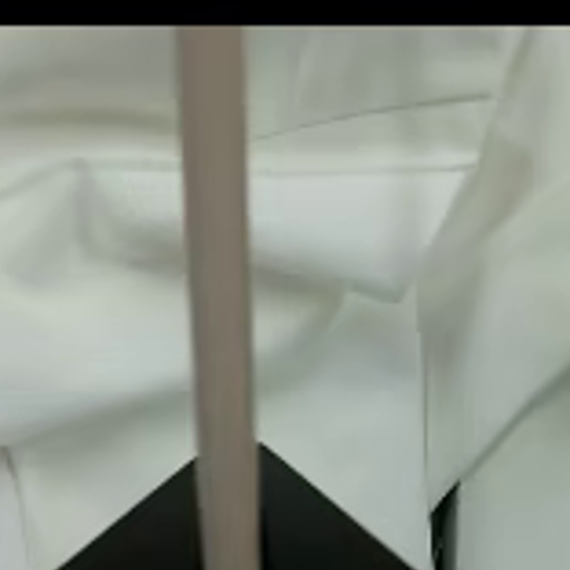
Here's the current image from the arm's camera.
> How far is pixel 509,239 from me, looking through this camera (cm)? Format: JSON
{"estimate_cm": 38.3}
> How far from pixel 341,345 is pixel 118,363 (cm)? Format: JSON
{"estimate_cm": 9.3}
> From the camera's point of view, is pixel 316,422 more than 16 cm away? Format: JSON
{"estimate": true}
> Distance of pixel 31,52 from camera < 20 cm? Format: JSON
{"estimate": false}
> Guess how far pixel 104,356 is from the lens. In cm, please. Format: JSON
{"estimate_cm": 35.8}
